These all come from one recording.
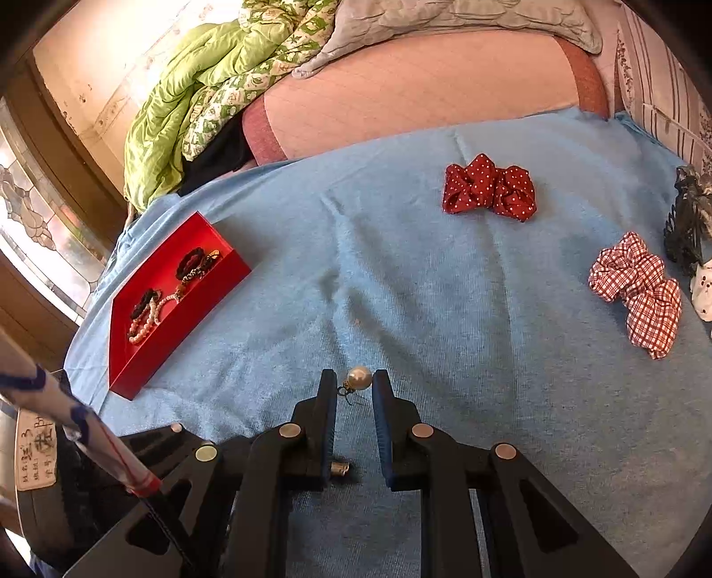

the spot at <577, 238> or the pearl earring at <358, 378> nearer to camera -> pearl earring at <358, 378>
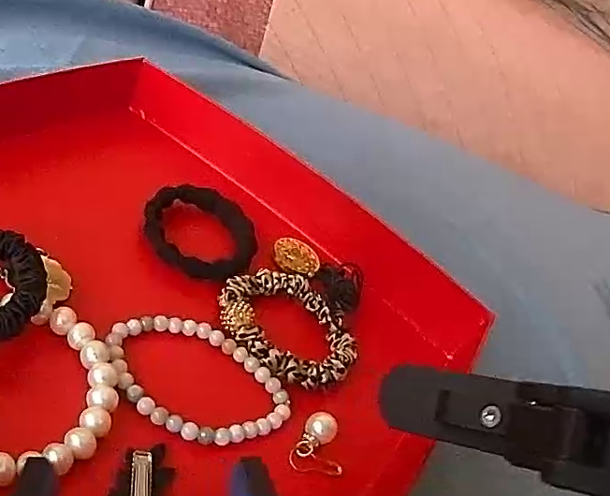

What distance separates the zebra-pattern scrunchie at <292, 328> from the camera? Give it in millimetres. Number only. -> 242
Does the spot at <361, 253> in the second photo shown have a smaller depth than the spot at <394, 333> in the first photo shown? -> no
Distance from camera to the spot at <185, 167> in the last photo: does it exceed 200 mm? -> yes
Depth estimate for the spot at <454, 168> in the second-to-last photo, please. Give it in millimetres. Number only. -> 230
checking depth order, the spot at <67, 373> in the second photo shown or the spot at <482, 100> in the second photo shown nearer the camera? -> spot at <67, 373> in the second photo shown
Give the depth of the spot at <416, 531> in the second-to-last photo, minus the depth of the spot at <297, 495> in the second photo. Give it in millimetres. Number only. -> -77
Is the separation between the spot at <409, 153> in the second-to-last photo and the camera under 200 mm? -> no
